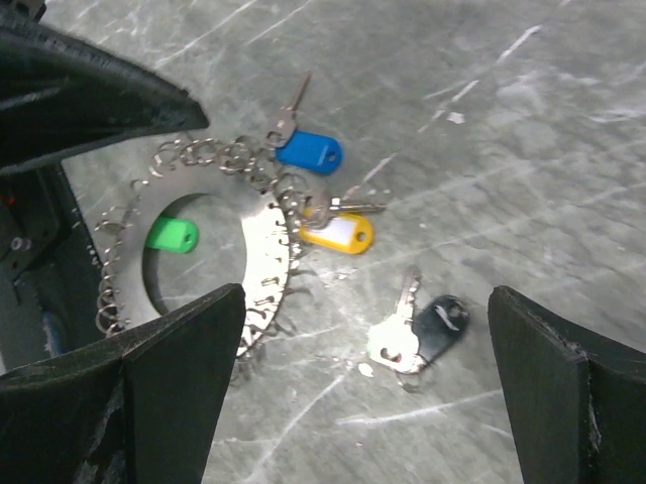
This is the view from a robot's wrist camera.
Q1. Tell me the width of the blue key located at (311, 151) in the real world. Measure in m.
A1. Maybe 0.022 m.

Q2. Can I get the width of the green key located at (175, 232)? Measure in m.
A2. That'd be about 0.023 m.

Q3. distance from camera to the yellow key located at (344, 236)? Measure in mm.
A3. The depth is 244 mm.

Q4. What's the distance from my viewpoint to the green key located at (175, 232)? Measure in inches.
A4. Looks like 11.6 in.

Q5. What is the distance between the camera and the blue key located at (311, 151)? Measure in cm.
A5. The camera is 26.1 cm from the blue key located at (311, 151).

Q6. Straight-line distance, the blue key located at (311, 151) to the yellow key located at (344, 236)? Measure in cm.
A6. approx 5.7 cm

